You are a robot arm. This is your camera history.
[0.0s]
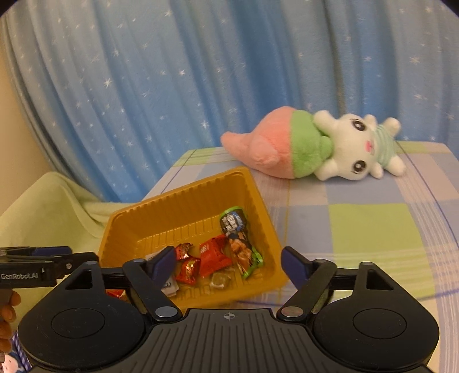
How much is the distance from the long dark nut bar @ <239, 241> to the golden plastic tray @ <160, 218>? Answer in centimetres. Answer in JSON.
{"answer_cm": 16.6}
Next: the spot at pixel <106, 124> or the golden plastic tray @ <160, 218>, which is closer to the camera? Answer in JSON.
{"answer": "golden plastic tray @ <160, 218>"}
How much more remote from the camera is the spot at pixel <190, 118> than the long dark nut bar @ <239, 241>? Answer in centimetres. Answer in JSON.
{"answer_cm": 36.2}
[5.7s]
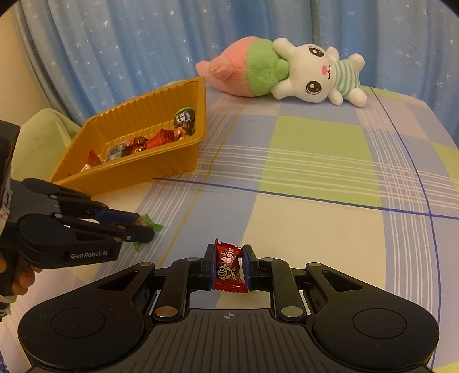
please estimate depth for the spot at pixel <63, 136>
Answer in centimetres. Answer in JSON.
{"answer_cm": 94.0}
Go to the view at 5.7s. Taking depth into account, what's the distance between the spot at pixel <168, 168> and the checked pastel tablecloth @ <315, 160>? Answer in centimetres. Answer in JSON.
{"answer_cm": 19.7}
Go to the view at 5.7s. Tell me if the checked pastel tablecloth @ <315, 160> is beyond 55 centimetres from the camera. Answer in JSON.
{"answer": false}
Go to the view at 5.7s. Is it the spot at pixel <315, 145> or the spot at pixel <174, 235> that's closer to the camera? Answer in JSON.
{"answer": "spot at pixel <174, 235>"}
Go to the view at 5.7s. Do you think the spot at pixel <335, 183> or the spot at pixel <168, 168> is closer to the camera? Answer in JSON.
{"answer": "spot at pixel <335, 183>"}
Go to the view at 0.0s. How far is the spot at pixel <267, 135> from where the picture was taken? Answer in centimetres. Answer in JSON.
{"answer_cm": 36.4}
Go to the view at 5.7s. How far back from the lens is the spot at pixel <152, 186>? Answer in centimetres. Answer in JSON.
{"answer_cm": 29.1}
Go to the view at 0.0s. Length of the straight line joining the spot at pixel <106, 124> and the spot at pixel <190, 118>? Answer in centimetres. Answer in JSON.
{"answer_cm": 47.4}
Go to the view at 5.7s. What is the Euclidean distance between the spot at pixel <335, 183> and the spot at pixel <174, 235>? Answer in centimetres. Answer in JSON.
{"answer_cm": 19.8}
